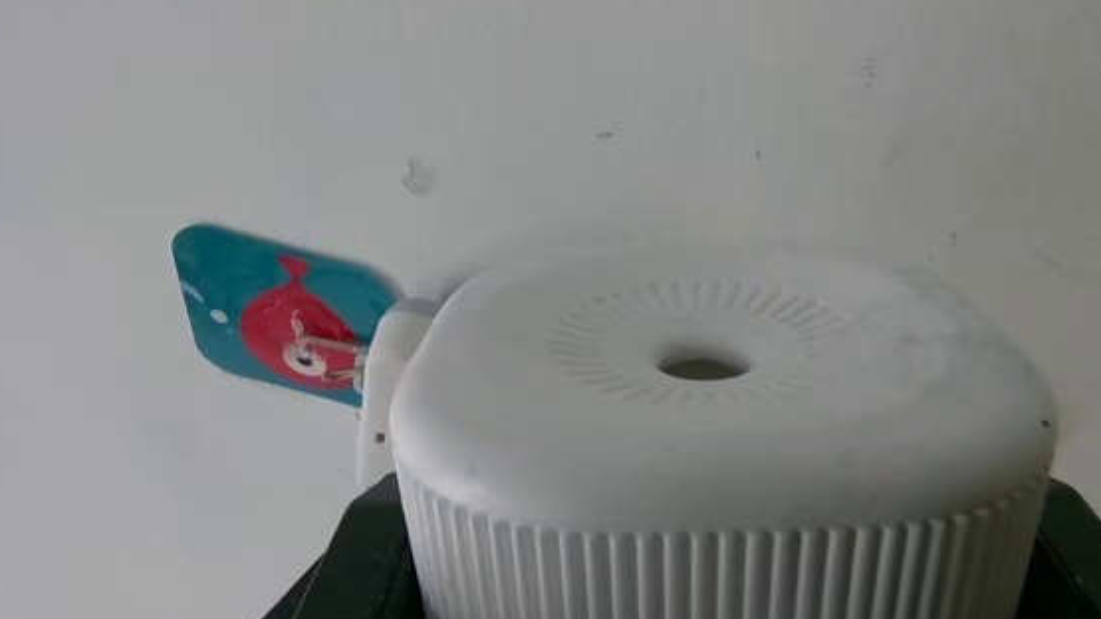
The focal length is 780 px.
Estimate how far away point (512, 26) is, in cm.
19.1
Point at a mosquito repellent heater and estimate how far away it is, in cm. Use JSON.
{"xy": [713, 451], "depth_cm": 5.8}
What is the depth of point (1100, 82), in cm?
17.5
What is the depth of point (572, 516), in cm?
5.6
